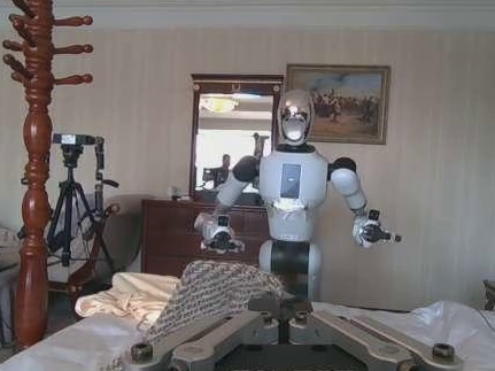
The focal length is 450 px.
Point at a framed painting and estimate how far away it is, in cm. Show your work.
Pixel: (337, 105)
Edges: (335, 142), (337, 65)
Size in pixels = √((337 - 335)² + (142 - 65)²) = 77 px
True size ≈ 60.0 cm
Depth = focal length · true size / size in pixels = 450 · 60.0 / 77 = 350.6 cm
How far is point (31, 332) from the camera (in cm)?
138.6
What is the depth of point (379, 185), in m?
3.516
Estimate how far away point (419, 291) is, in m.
3.496
